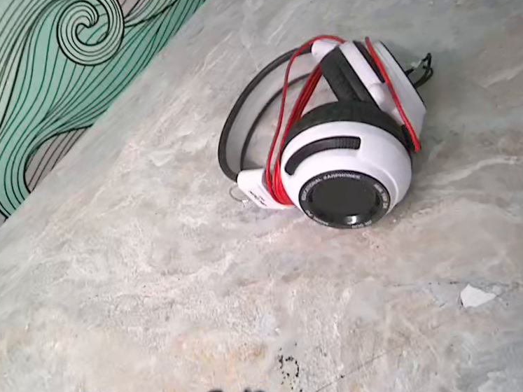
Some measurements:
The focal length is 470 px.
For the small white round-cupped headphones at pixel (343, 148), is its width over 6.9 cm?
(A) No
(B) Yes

B

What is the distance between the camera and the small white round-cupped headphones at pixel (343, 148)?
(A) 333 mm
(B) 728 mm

A

